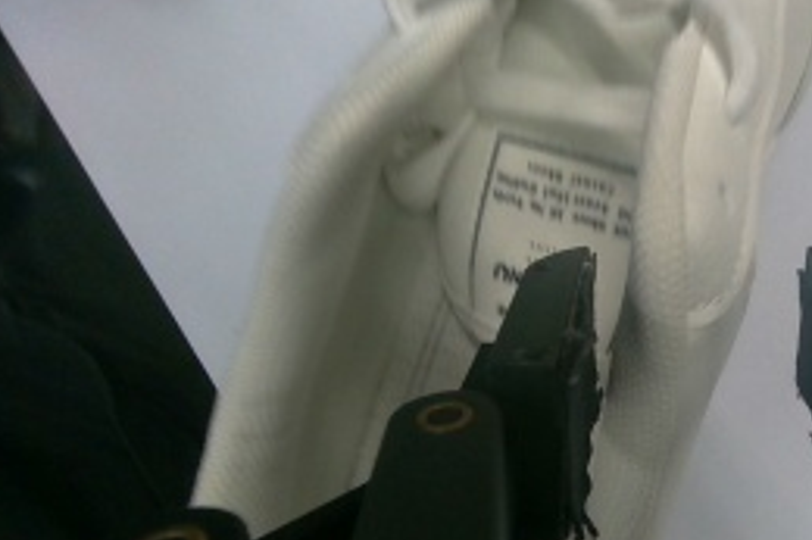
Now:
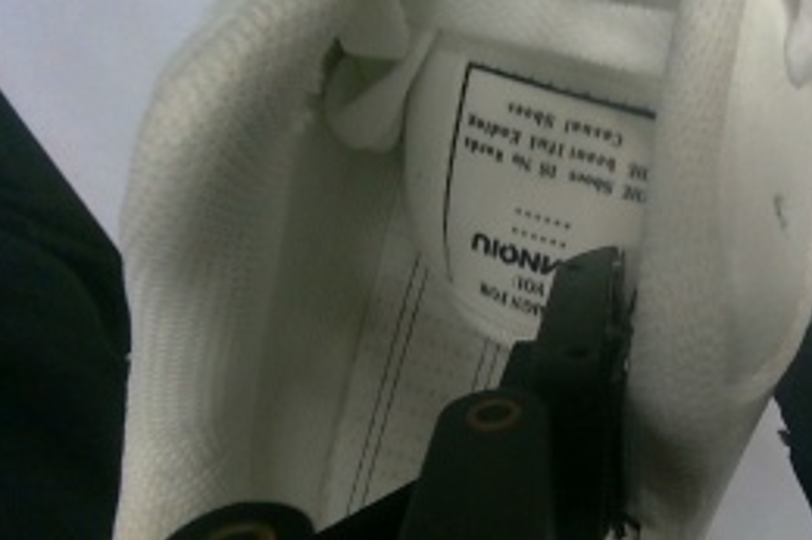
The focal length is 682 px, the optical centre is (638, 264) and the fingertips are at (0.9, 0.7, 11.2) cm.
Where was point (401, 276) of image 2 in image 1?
[425, 315]
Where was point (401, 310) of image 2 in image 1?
[423, 345]
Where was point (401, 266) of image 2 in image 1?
[426, 307]
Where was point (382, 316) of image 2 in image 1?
[407, 350]
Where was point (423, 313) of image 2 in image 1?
[442, 347]
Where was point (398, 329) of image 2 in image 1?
[419, 362]
